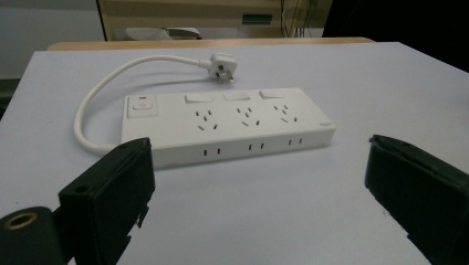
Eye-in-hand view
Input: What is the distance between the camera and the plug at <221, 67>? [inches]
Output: 13.0
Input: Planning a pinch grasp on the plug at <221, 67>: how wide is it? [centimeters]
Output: 3.7
